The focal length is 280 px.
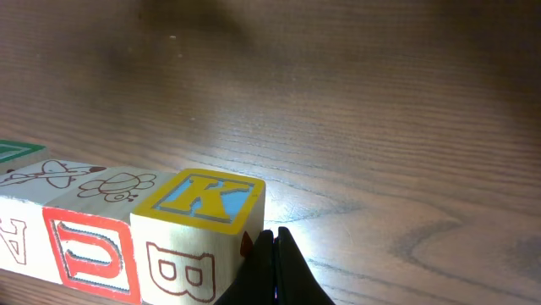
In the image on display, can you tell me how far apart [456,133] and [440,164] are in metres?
0.028

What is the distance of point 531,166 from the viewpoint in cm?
21.7

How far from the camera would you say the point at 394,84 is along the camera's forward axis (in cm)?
22.6

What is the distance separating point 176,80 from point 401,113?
0.662 feet

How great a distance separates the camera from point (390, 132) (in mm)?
231

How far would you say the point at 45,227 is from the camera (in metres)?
0.093

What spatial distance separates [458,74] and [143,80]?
0.275 m

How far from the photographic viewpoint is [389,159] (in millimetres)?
234

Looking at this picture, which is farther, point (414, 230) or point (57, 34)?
point (57, 34)

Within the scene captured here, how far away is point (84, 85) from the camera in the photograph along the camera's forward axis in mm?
271

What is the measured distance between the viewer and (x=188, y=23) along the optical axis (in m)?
0.247

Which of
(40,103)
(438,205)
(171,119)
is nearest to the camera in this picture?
(438,205)

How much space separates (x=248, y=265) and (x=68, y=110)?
0.976ft

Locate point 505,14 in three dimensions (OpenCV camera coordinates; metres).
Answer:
(0.181, -0.104, 0.208)

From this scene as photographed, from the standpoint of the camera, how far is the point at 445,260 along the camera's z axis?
236mm

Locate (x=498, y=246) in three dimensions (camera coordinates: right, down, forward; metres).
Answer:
(0.193, 0.080, 0.228)

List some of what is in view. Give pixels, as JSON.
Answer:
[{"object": "K-topped cube", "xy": [199, 211]}]

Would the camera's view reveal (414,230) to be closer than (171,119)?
Yes
